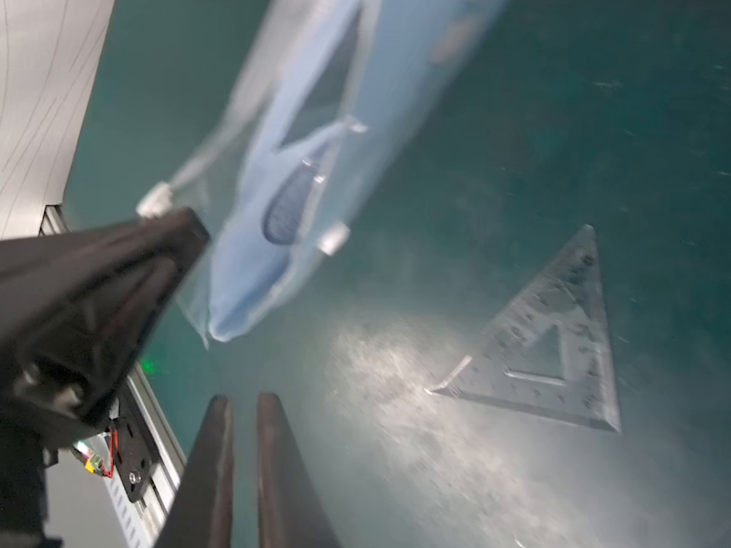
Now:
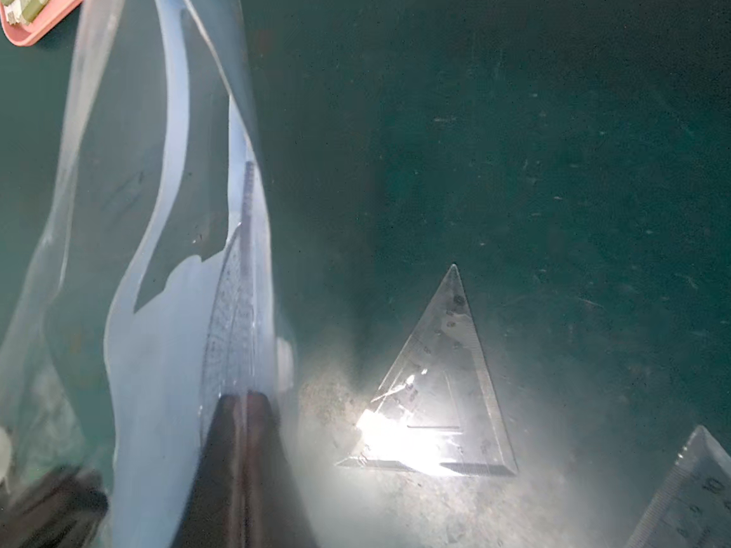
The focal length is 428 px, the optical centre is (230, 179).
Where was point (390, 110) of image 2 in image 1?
[549, 71]
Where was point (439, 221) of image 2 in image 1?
[582, 183]
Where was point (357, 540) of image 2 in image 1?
[436, 460]
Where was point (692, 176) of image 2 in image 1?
out of view
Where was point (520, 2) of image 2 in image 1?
out of view
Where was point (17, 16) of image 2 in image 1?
out of view
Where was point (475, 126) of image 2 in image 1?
[642, 93]
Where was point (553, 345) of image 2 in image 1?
[687, 316]
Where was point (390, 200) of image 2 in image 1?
[531, 158]
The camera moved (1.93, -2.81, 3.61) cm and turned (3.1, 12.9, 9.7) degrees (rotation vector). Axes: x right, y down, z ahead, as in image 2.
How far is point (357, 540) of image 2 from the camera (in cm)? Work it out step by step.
Same point in image 1: (436, 460)
Lens distortion: small, but non-square pixels can throw off triangulation
Depth ≈ 21.8 cm
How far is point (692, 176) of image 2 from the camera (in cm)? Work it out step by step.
Same point in image 1: out of view, so can't triangulate
Depth ≈ 15.0 cm
